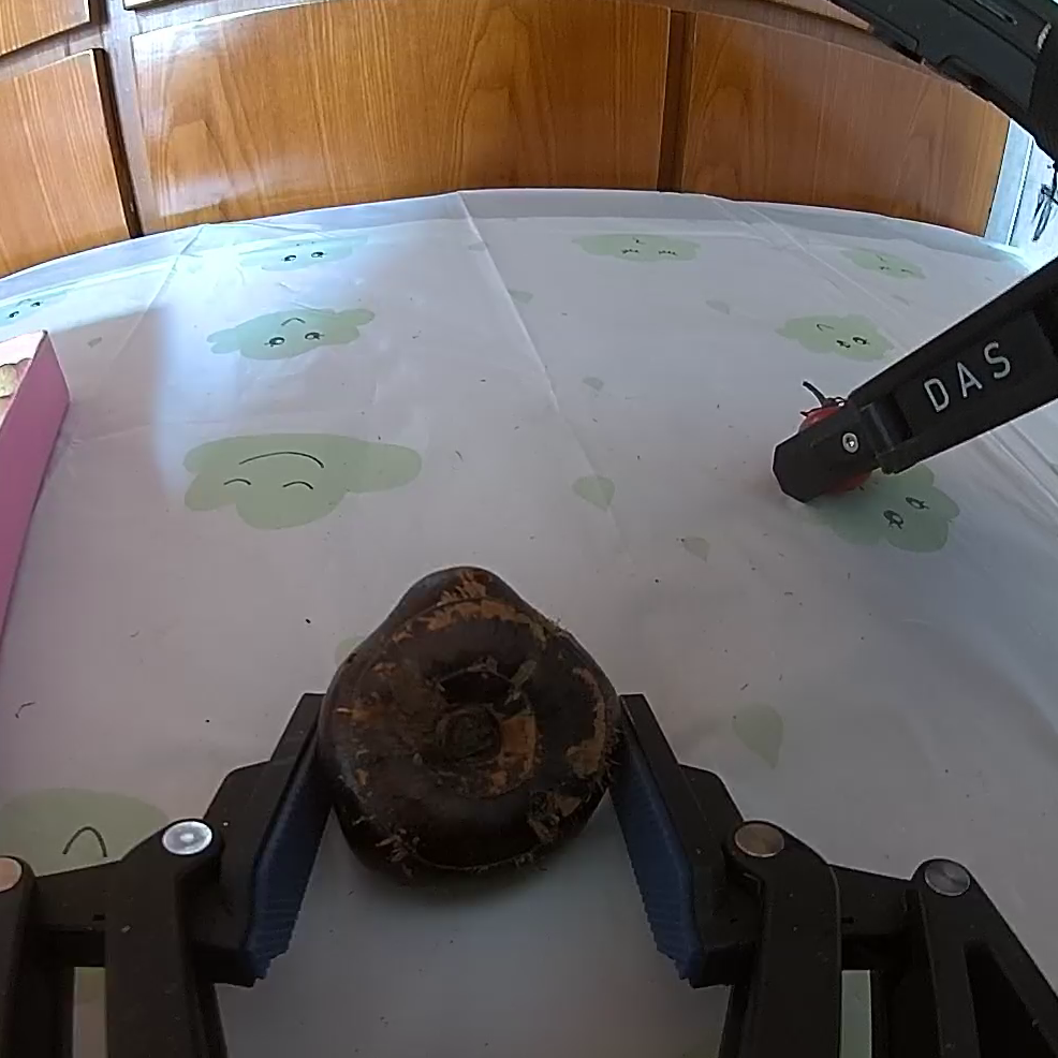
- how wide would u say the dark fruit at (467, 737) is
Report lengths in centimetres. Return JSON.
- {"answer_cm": 4.4}
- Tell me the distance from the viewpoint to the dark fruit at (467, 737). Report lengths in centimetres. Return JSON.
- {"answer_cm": 9.5}
